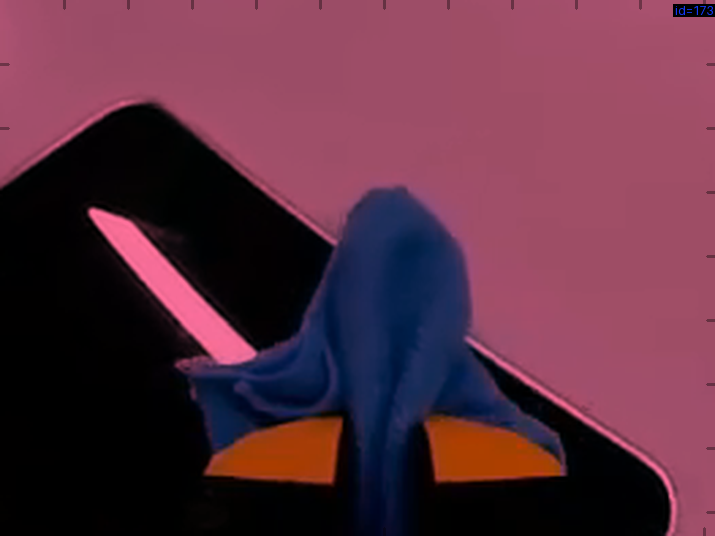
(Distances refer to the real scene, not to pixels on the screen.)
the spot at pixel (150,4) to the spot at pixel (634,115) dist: 222 mm
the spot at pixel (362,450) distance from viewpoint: 106 mm
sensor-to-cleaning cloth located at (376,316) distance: 117 mm
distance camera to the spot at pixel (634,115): 195 mm
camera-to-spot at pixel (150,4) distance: 241 mm
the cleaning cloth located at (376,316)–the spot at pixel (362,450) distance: 27 mm
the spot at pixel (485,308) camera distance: 154 mm
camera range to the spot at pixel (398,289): 120 mm
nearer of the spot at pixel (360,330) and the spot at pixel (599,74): the spot at pixel (360,330)
